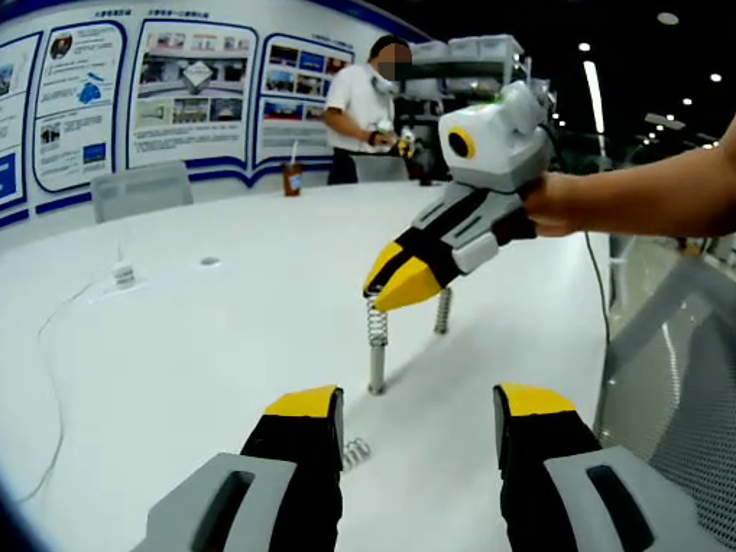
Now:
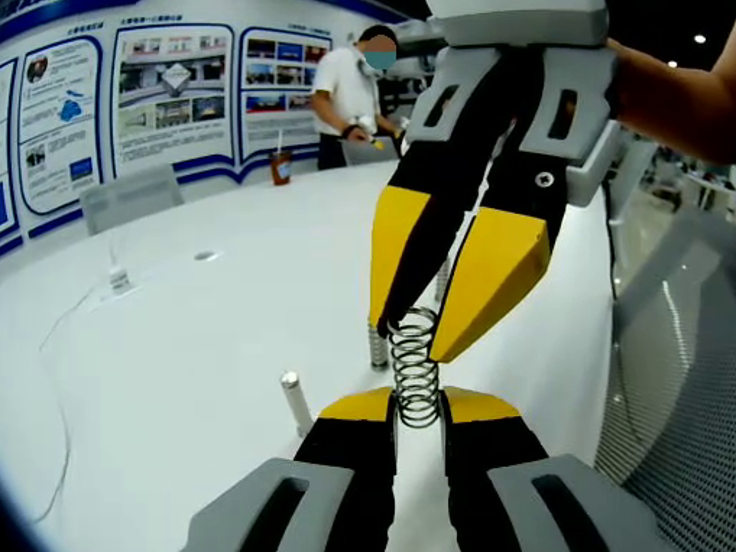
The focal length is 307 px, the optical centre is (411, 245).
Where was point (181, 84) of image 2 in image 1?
[201, 82]
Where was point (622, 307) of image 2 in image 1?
[615, 348]
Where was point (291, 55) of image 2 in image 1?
[312, 65]
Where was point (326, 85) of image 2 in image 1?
[338, 102]
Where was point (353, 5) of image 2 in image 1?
[377, 20]
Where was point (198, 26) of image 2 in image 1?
[224, 26]
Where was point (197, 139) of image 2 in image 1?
[212, 139]
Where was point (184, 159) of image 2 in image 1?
[197, 157]
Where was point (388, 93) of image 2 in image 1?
[404, 112]
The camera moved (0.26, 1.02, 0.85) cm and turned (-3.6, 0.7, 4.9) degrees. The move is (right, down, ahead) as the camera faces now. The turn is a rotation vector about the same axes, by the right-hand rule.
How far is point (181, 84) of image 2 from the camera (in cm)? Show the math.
Same point in image 1: (201, 82)
Lens distortion: too large to triangulate
Estimated depth ≈ 144.2 cm
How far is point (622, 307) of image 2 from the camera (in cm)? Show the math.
Same point in image 1: (615, 348)
Lens distortion: too large to triangulate
Estimated depth ≈ 32.5 cm
